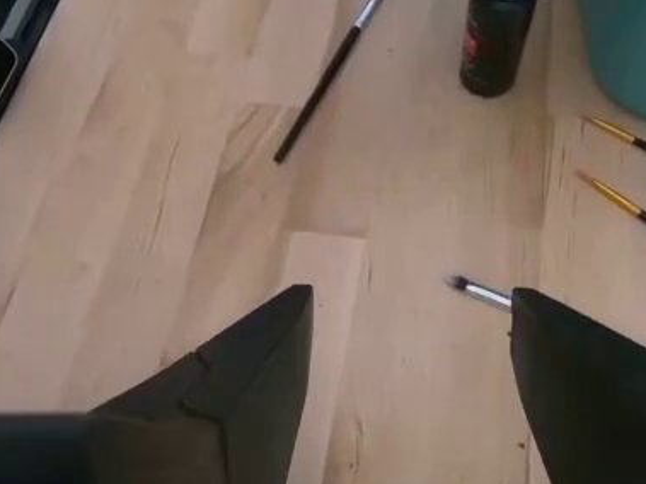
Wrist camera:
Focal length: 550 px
teleop check: sideways distance from claw to the bottle seen at (493,41) (inches)? A rough figure will do. Reply in plain English. Probably 2 inches to the right.
how far ahead along the gripper direction is the bottle seen at (493,41)
In inches, please. A rough figure will do. Reply in plain English. 8 inches or so.
